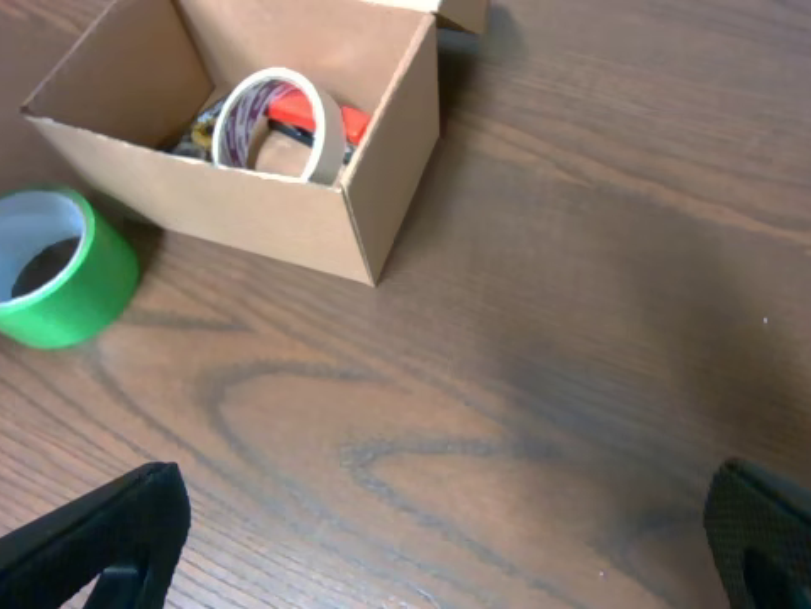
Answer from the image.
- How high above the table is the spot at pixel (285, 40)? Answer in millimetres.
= 52
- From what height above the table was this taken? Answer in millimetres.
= 306
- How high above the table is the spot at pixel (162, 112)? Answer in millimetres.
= 33
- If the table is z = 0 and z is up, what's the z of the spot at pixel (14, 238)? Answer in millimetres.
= 21
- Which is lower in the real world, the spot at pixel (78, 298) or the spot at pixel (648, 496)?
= spot at pixel (648, 496)
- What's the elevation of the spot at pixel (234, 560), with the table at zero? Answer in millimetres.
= 0
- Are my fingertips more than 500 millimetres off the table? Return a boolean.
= False
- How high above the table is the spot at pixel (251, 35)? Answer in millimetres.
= 48
